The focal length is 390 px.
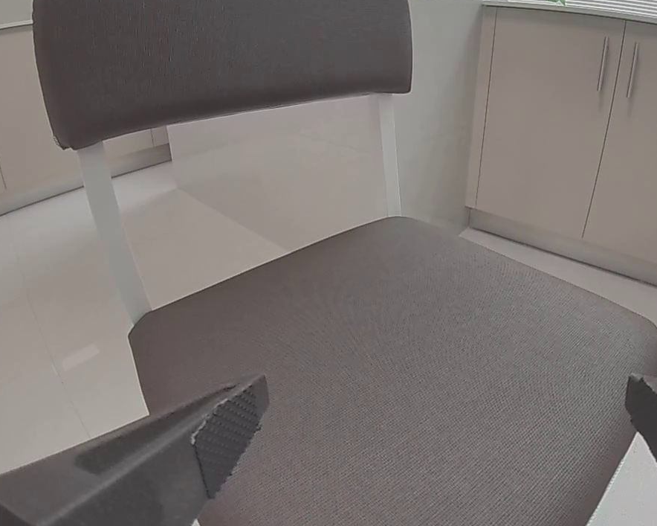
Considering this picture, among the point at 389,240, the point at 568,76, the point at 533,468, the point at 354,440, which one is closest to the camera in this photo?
the point at 533,468

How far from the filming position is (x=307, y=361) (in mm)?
311

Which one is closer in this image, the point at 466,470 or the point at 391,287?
the point at 466,470

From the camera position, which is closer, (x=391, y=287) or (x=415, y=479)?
(x=415, y=479)

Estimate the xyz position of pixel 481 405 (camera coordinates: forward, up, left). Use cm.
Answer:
(25.2, -10.3, -10.2)

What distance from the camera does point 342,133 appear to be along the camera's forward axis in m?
0.896

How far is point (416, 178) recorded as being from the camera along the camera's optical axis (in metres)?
0.980

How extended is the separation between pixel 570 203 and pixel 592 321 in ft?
2.855

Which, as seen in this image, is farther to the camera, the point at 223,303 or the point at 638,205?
the point at 638,205

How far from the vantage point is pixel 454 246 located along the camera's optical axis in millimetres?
438

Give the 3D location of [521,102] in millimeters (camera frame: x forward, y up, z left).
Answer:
(952, 462, -545)

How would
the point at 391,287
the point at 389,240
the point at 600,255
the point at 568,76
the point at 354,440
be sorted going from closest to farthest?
the point at 354,440 < the point at 391,287 < the point at 389,240 < the point at 568,76 < the point at 600,255

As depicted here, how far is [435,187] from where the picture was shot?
1.072 m

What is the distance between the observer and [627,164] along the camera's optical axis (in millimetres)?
811

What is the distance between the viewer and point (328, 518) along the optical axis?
206 mm

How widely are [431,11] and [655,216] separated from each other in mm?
836

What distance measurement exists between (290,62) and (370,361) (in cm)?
28.4

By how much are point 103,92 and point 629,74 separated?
3.545 feet

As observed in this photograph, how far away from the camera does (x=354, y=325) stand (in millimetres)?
341

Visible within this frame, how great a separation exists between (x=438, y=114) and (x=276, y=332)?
0.819m

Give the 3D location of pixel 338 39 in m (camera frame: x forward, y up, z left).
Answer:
(0.366, 0.230, -0.001)

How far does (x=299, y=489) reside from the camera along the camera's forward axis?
223 millimetres

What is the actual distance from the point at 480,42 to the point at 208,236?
1135mm
